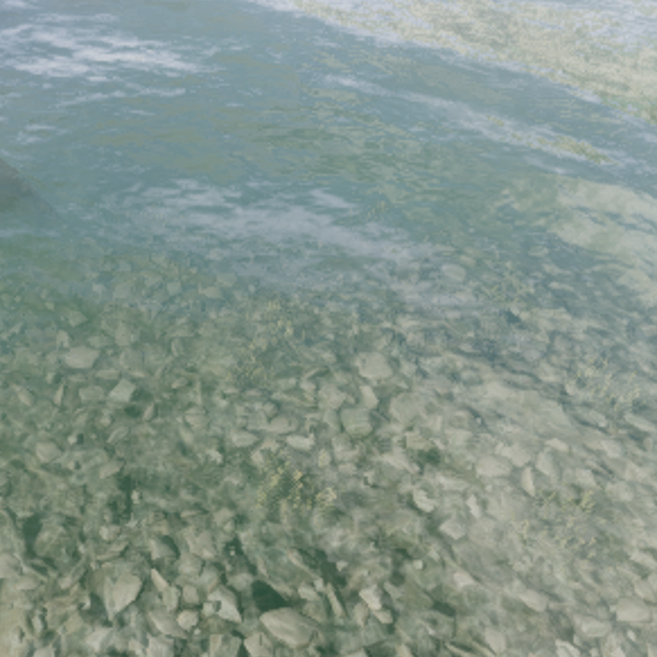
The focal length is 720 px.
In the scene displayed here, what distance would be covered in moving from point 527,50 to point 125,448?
33.2ft

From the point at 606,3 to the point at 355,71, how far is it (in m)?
5.67

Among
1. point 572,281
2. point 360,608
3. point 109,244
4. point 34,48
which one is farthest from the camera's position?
point 34,48

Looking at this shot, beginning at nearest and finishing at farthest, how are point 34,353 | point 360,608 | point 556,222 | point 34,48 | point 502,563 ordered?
point 360,608 < point 502,563 < point 34,353 < point 556,222 < point 34,48

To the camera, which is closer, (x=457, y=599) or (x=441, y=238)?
(x=457, y=599)

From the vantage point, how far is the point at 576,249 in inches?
267

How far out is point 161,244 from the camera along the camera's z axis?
5.84 meters

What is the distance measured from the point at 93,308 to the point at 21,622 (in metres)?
2.40

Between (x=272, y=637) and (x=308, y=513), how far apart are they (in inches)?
29.8

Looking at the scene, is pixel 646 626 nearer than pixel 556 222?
Yes

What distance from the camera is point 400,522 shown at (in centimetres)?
428

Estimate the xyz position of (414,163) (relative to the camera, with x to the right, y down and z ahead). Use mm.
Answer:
(846, -1748, 7721)

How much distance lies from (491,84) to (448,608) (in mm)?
8273

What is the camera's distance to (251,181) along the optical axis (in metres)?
6.87

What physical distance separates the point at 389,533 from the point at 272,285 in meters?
2.23

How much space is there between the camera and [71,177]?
21.6 ft

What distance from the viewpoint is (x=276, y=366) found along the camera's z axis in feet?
16.6

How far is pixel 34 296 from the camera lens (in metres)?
5.26

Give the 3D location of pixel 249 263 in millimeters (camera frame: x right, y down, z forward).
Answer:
(-679, -545, 5861)

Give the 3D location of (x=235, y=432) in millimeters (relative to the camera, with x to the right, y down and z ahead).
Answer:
(-613, 649, 4571)

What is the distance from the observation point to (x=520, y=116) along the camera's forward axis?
963 cm

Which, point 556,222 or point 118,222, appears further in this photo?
point 556,222

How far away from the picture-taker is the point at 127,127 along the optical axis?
7.46 m
